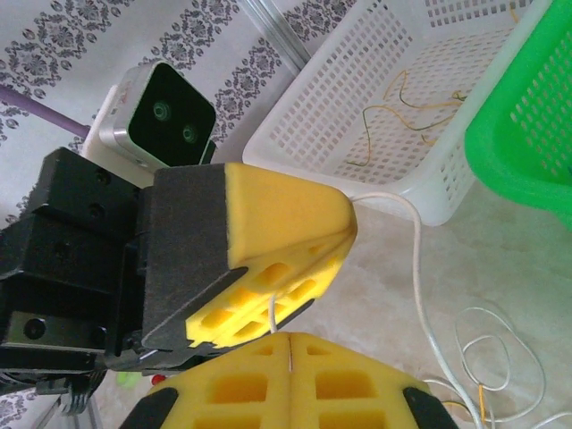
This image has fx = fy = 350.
the spot at pixel (x=79, y=111) distance to camera ... 56 centimeters
farther from viewpoint the spot at pixel (x=142, y=383) vs the spot at pixel (x=201, y=147) ... the spot at pixel (x=142, y=383)
depth reading for the spot at pixel (x=96, y=83) ... 56 centimeters
camera-to-spot at pixel (x=382, y=241) distance ... 35 centimeters
camera depth of the spot at pixel (x=548, y=281) ... 24 centimeters
